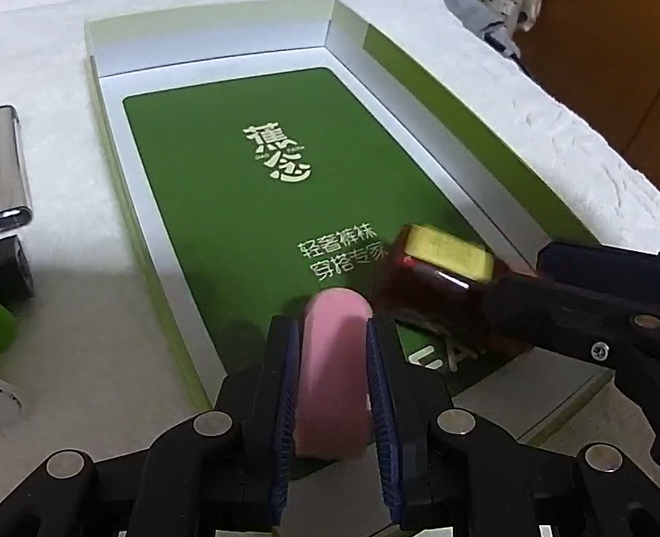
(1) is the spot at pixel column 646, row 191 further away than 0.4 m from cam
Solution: no
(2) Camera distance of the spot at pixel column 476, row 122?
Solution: 0.194 m
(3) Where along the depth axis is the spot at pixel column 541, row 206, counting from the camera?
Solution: 0.178 m
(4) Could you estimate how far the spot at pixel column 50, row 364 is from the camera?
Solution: 0.136 m
